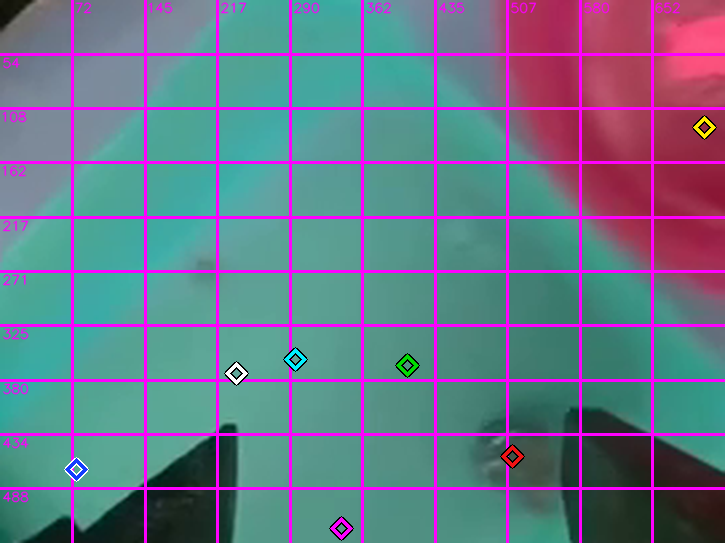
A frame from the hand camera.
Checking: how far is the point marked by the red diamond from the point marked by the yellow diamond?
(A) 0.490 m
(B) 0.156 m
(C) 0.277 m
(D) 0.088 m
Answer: (D)
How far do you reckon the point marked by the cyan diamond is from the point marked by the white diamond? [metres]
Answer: 0.017 m
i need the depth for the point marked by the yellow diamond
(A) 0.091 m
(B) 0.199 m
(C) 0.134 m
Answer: (B)
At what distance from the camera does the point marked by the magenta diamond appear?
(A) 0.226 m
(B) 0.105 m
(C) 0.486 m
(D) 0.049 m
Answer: (A)
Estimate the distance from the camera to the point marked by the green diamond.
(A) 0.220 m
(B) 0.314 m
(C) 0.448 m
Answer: (A)
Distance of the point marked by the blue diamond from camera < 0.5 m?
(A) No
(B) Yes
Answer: (B)
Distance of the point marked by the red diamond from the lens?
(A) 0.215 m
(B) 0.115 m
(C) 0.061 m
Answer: (A)
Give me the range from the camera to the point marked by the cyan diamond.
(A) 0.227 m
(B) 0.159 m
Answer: (A)
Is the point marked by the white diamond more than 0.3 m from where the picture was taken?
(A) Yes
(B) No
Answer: (B)
